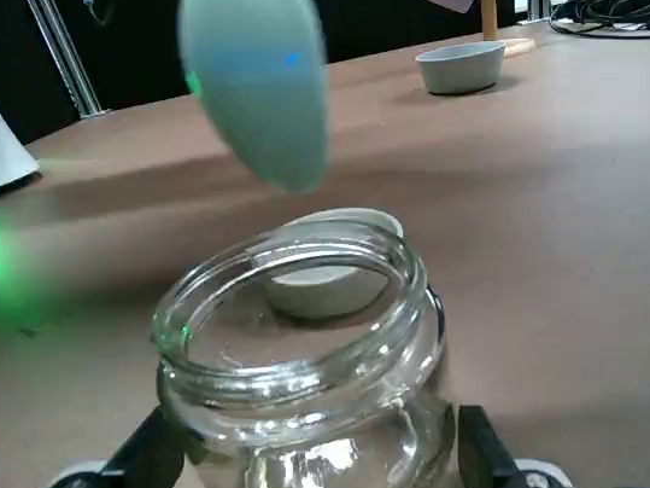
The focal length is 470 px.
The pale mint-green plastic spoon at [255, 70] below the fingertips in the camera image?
no

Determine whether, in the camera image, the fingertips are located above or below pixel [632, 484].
above

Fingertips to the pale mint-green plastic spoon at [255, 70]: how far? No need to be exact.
roughly 0.13 m

